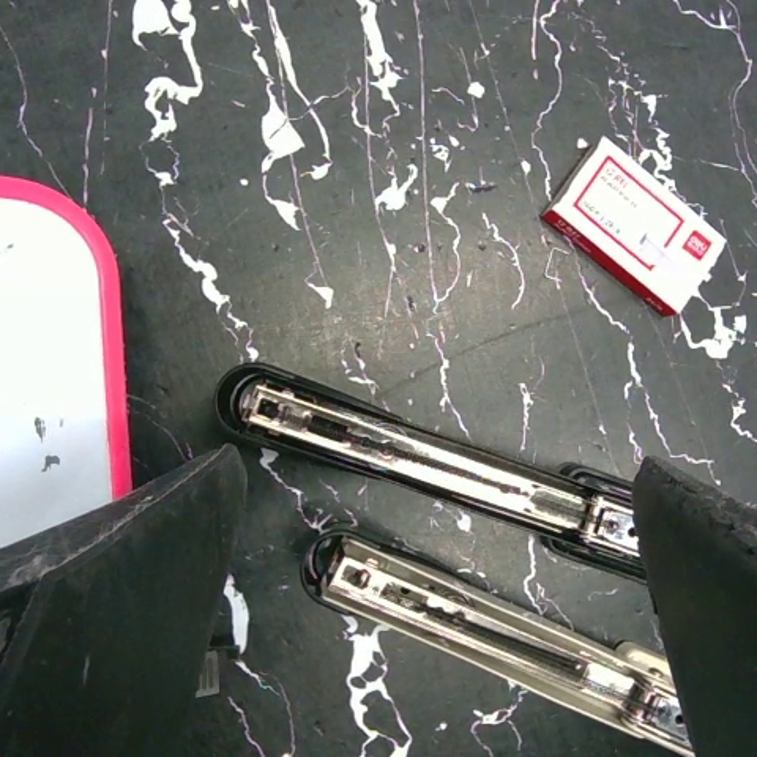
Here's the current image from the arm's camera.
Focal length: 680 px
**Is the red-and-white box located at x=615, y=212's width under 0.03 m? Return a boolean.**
False

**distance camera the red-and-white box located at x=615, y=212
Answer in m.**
Along the camera's viewing axis, the red-and-white box located at x=615, y=212 is 0.273 m out.

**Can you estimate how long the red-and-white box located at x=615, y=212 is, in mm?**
The physical length of the red-and-white box located at x=615, y=212 comes to roughly 70 mm.

